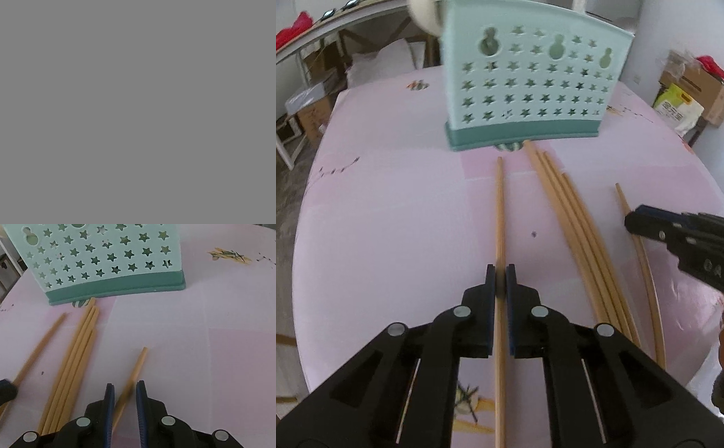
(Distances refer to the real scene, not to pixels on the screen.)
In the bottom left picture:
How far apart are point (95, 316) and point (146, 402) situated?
0.395 ft

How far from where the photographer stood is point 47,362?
0.162 m

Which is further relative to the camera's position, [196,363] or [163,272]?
[163,272]

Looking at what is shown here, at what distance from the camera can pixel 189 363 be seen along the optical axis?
5.33 inches

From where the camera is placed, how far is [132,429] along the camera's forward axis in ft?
0.362

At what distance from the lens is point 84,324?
0.181m

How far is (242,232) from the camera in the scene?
28.3 centimetres

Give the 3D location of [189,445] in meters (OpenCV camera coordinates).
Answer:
(0.022, 0.045, 0.060)

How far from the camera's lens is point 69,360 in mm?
155

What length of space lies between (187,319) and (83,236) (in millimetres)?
130

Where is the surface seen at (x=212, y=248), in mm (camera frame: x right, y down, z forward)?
(126, -146, 246)

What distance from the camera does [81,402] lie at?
0.426ft

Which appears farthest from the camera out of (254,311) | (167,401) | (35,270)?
(35,270)

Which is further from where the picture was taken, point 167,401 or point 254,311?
point 254,311

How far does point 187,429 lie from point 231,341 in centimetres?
9.8

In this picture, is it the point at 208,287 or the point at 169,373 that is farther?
the point at 208,287

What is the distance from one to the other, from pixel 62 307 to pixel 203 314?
17.1 centimetres

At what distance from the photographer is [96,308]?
193 mm

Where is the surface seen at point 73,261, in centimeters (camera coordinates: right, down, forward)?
(-6.9, -8.3, 17.2)

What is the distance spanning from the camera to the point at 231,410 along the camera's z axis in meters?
0.105

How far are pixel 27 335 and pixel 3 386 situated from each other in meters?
0.088

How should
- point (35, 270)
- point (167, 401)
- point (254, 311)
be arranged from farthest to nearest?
point (35, 270)
point (254, 311)
point (167, 401)

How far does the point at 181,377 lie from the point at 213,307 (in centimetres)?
8.3
